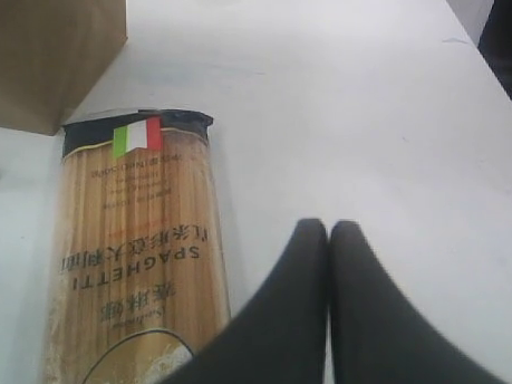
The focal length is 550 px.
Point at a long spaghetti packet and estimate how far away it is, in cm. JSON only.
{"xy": [138, 303], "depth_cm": 25.9}
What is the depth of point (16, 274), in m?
0.297
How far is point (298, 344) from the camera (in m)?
0.071
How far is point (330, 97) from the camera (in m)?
0.493
